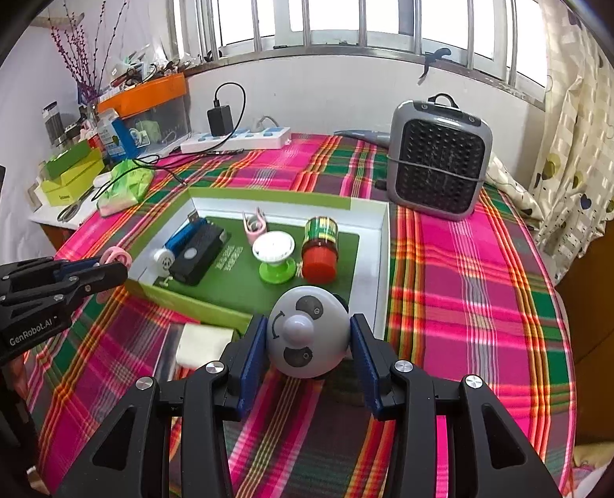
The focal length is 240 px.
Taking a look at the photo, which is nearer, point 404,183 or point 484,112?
point 404,183

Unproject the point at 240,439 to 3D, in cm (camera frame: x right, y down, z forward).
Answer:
(-4.2, 11.9, 11.4)

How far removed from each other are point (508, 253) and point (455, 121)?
0.543 ft

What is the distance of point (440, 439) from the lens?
102mm

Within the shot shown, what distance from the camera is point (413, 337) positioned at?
0.160 meters

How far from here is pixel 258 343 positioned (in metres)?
0.095

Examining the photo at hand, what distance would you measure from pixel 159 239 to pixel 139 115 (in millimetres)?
525

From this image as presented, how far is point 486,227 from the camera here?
10.03 inches

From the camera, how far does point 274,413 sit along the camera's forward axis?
0.128 m

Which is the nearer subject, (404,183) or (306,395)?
(306,395)

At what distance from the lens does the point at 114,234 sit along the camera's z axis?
0.279m

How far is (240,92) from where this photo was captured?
569mm

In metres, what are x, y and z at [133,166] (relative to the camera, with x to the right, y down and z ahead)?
(-0.326, -0.160, 0.353)

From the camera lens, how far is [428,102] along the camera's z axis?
7.76 inches

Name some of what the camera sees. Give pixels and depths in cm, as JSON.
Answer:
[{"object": "grey fan heater", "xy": [439, 168], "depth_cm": 22.1}, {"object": "red-lidded jar", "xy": [321, 249], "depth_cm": 19.0}, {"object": "grey panda-faced dome", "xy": [305, 336], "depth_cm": 9.9}, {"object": "white-and-green suction holder", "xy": [274, 253], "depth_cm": 18.5}]

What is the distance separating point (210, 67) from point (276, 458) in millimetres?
829

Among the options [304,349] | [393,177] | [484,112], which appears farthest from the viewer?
[484,112]

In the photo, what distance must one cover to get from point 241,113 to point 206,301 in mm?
604
